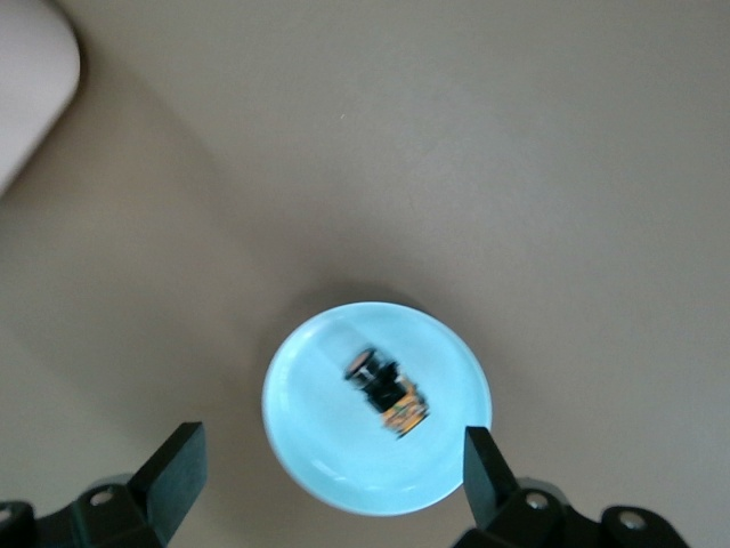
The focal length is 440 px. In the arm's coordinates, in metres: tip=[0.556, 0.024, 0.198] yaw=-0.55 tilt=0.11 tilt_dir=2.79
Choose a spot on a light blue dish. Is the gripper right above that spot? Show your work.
Light blue dish: pixel (331, 440)
Going straight down, the gripper lands at: (379, 315)
Offset right in the image ~ -0.044 m
Offset up in the image ~ -0.114 m
Image right, in the arm's axes = (cos(yaw), sin(yaw)) = (cos(-0.55), sin(-0.55)) = (0.853, -0.523)
Image up, in the arm's axes = (-sin(yaw), cos(yaw)) = (0.523, 0.853)
Move = offset right * image right + offset up * image up = -0.044 * (0.853, -0.523) + (-0.114) * (0.523, 0.853) = (-0.097, -0.074) m
New position = tip + move = (0.556, 0.024) + (-0.097, -0.074) = (0.459, -0.050) m
Length of the move = sqrt((-0.097)**2 + (-0.074)**2) = 0.122 m
Lined up (within 0.02 m)? 0.122 >= 0.02, so no
